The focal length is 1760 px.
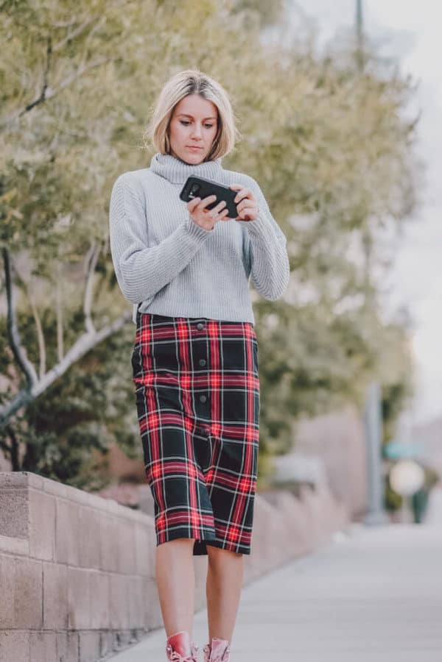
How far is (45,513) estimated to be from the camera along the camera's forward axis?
22.5 feet

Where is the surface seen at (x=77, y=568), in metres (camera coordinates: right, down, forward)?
(-0.62, 1.03, 7.56)

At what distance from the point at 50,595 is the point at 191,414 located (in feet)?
4.64

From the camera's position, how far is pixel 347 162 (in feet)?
40.7

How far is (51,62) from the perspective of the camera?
10212 millimetres

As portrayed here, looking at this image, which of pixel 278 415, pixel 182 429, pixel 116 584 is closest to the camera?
pixel 182 429

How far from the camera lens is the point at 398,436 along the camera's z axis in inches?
2794

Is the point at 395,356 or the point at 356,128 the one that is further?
the point at 395,356

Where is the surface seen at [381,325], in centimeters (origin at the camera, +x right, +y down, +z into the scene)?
(192, -7, 2090)

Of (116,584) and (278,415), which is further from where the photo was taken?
(278,415)

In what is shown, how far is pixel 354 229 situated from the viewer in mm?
14777

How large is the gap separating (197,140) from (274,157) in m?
5.68

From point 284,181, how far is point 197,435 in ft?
21.4

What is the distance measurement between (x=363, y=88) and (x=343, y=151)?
90 cm

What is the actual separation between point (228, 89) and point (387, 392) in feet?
126

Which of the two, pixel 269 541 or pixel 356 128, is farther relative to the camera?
pixel 269 541

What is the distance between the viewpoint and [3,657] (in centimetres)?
606

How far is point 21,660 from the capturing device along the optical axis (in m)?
6.31

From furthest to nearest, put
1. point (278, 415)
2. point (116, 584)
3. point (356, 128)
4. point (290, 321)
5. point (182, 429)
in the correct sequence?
point (278, 415), point (290, 321), point (356, 128), point (116, 584), point (182, 429)

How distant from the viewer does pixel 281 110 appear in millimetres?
10913

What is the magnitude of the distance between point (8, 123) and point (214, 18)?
1.75 metres

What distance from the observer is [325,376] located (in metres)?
21.0

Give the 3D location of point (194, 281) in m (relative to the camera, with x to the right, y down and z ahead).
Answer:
(-0.09, -0.17, 5.96)
